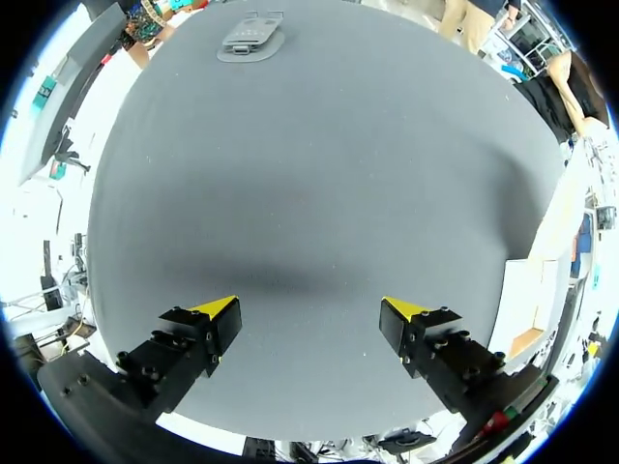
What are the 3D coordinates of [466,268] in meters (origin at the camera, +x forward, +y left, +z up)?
(0.172, -0.169, -0.045)

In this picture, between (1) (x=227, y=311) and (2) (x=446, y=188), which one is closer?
(1) (x=227, y=311)

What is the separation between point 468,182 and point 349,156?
147 millimetres

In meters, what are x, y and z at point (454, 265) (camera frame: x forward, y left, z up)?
(0.171, -0.148, -0.040)

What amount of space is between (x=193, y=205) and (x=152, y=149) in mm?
92

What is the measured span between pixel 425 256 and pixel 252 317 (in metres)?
0.164

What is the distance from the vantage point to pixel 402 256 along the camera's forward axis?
0.552 feet

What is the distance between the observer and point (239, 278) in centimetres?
15.8

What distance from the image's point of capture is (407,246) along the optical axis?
0.554ft

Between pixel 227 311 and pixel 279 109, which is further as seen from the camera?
pixel 279 109

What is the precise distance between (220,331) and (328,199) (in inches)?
4.98

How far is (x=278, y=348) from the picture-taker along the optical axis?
0.156 metres

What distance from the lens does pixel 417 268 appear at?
0.552 ft

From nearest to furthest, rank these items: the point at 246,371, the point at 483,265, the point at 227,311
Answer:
the point at 227,311, the point at 246,371, the point at 483,265

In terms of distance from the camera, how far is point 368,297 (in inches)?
6.45

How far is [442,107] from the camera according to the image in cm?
18.5

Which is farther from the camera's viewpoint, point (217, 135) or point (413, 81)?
point (413, 81)

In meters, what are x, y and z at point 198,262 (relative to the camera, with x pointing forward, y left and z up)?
(0.156, 0.097, -0.031)

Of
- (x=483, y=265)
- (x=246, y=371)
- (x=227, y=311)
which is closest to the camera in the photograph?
(x=227, y=311)

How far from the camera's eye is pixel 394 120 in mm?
177

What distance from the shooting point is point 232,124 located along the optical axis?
16.6 cm

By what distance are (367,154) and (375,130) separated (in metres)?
0.030
